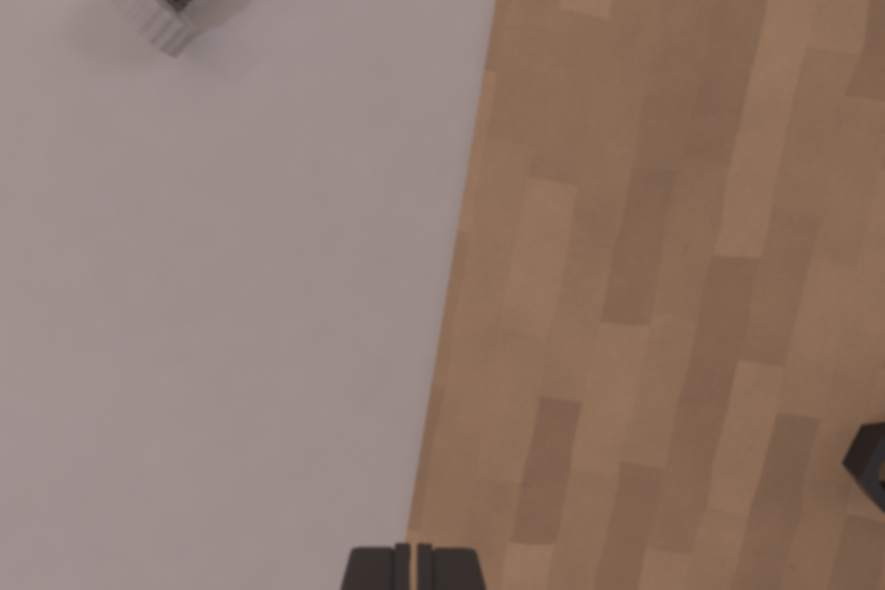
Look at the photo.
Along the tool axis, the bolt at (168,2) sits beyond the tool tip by 105 millimetres.
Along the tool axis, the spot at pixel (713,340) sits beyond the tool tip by 110 millimetres.
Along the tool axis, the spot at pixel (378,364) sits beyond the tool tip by 111 millimetres.
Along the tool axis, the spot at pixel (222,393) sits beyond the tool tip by 110 millimetres.
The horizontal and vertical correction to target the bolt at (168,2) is 56 millimetres to the left and 73 millimetres up.
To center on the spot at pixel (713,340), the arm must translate right.
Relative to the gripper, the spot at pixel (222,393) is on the left.
